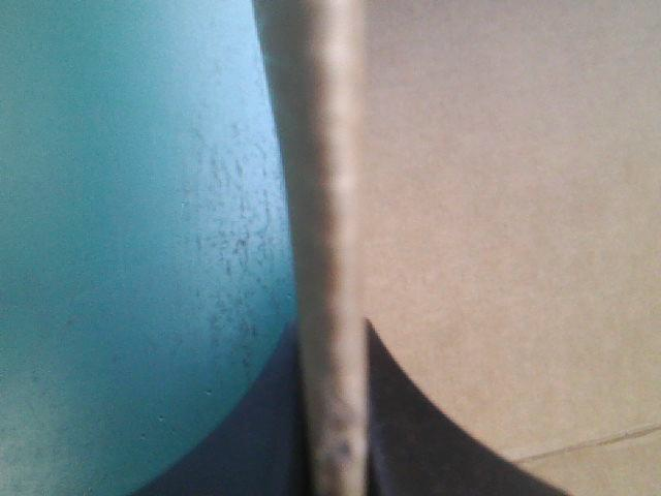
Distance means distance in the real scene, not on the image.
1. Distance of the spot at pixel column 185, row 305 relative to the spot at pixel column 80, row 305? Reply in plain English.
Best guess: 6.1 centimetres.
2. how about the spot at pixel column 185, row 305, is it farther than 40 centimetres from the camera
No.
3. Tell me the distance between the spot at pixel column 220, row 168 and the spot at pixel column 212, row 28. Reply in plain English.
Roughly 10.6 centimetres in a straight line.
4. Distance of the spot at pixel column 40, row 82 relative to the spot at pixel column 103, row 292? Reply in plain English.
Somewhere around 14.6 centimetres.
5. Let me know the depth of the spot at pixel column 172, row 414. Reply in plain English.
About 30.2 centimetres from the camera.
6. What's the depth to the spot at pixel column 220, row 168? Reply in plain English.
About 34.2 centimetres.
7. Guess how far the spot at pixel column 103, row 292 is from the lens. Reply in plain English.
Roughly 31.2 centimetres from the viewpoint.
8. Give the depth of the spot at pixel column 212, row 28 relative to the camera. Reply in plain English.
It's about 36.6 centimetres away.
